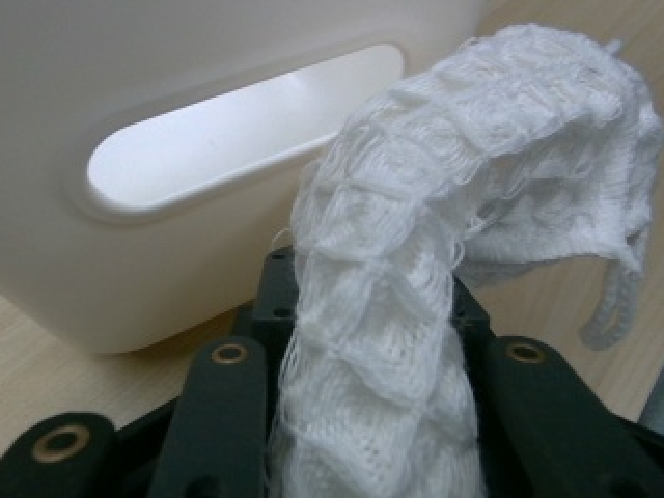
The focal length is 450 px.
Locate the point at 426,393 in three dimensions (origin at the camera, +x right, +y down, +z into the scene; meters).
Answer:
(0.013, 0.020, 0.064)

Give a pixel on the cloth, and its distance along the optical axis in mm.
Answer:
(455, 239), 81 mm

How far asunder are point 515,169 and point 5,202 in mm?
98

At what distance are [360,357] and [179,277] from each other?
0.339ft

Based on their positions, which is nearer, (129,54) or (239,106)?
(129,54)

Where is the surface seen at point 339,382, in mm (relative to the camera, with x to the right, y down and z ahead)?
(1, 20, 66)

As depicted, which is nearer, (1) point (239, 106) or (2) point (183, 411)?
(2) point (183, 411)

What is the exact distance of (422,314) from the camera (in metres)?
0.070

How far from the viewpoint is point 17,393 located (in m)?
0.169

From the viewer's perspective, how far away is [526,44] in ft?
0.318

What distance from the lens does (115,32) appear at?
2.84 inches

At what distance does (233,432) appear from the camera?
57 millimetres

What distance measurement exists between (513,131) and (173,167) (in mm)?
181

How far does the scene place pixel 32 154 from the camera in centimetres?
7.9

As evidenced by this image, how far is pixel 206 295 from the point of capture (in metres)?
0.170

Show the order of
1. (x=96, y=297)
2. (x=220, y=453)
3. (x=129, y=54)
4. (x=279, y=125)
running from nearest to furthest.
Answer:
(x=220, y=453) → (x=129, y=54) → (x=96, y=297) → (x=279, y=125)

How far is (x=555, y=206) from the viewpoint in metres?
0.096

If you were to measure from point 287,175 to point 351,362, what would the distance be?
0.255 ft
